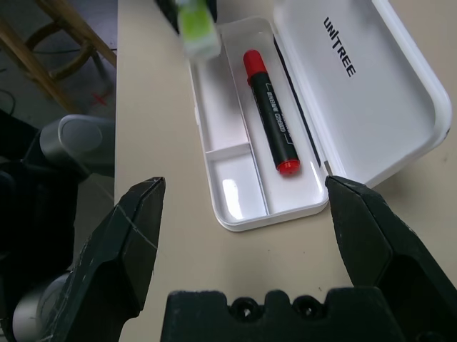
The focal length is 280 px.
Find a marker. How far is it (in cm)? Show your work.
Pixel: (273, 117)
Edges: (260, 116), (280, 110)
Size in the image = sqrt((280 - 260)**2 + (116 - 110)**2) = 21 px
Actual size ~ 1.6 cm
Distance = focal length * actual size / size in the image = 280 * 1.6 / 21 = 21.3 cm
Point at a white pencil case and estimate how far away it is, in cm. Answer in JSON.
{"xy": [239, 191], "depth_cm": 21.6}
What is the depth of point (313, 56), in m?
0.221
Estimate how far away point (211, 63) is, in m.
0.274
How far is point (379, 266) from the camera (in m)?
0.080
